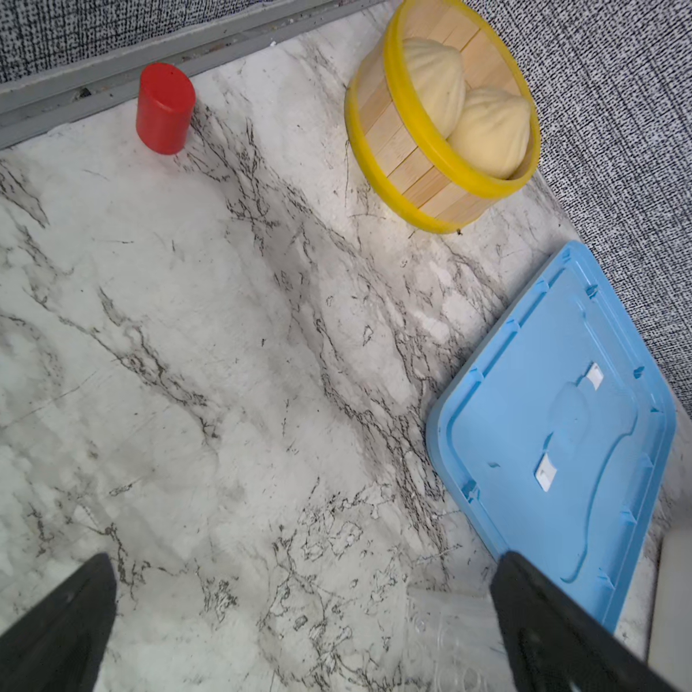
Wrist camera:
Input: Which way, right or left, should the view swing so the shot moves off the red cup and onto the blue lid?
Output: right
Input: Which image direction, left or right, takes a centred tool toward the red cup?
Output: left
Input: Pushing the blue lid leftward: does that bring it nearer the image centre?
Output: yes
